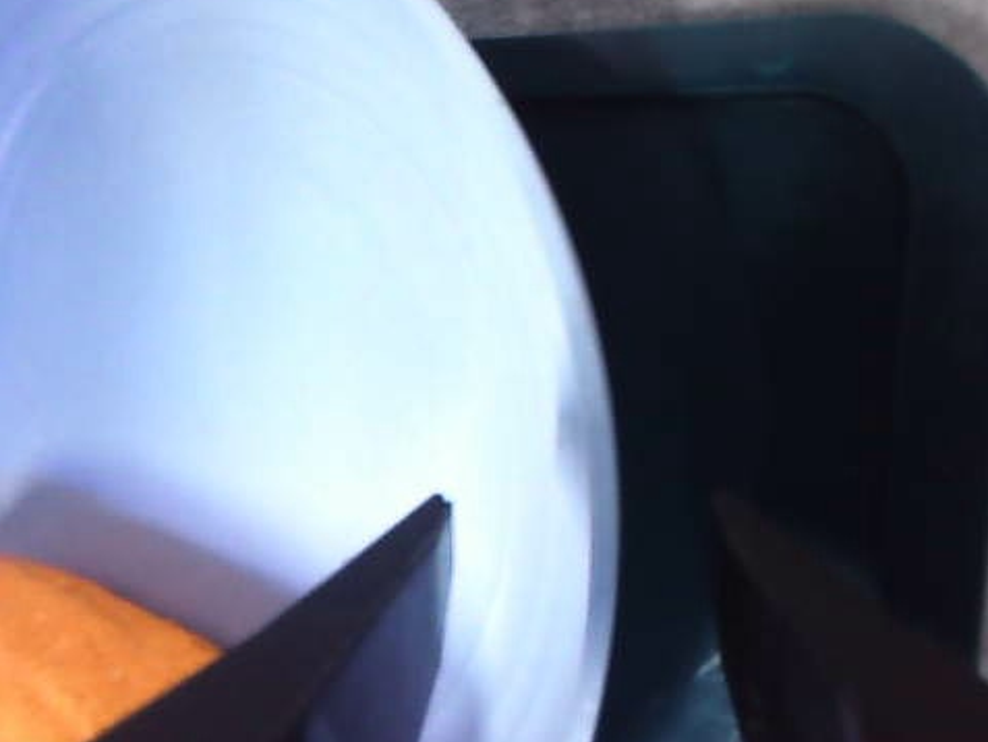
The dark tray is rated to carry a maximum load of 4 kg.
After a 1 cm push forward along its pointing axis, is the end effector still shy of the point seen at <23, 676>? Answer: Yes
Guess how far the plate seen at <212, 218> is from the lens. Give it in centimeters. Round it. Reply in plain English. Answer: The z-distance from the camera to the plate seen at <212, 218> is 18 cm.
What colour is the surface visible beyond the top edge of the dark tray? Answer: The surface is greyish.
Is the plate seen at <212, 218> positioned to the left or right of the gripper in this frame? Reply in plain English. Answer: In the photo, the plate seen at <212, 218> is found to the left of the gripper.
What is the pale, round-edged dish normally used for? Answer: It is normally used for holding or serving food.
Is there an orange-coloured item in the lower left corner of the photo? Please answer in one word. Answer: Yes
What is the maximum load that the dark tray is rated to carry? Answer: The dark tray is rated to carry a maximum load of 4 kg.
